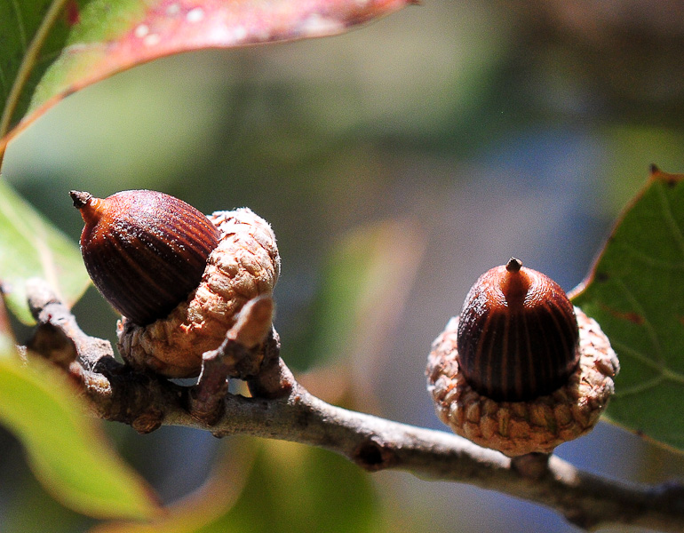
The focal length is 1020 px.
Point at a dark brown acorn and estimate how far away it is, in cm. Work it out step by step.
Location: (520, 365)
Edge pixels: (471, 289), (570, 438)
Size in the image = sqrt((570 - 471)**2 + (438 - 289)**2) = 179 px
Real size ~ 1.4 cm
Distance from the camera = focal length * real size / size in the image = 1020 * 1.4 / 179 = 8.0 cm
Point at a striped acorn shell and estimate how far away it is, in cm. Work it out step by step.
Location: (143, 250)
Edge pixels: (70, 194), (196, 286)
Size in the image = sqrt((196 - 70)**2 + (286 - 194)**2) = 156 px
Real size ~ 1.2 cm
Distance from the camera = focal length * real size / size in the image = 1020 * 1.2 / 156 = 7.8 cm
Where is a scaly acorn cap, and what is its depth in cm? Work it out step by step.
Location: (528, 411)
Edge pixels: (432, 397), (613, 388)
Size in the image = sqrt((613 - 432)**2 + (397 - 388)**2) = 181 px
Real size ~ 1.4 cm
Distance from the camera = focal length * real size / size in the image = 1020 * 1.4 / 181 = 7.9 cm
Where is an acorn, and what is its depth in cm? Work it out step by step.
Location: (173, 274)
Edge pixels: (70, 194), (241, 307)
Size in the image = sqrt((241 - 70)**2 + (307 - 194)**2) = 205 px
Real size ~ 1.6 cm
Distance from the camera = focal length * real size / size in the image = 1020 * 1.6 / 205 = 8.0 cm
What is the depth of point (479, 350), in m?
0.080
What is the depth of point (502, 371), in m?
0.080
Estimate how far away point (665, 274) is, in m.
0.099
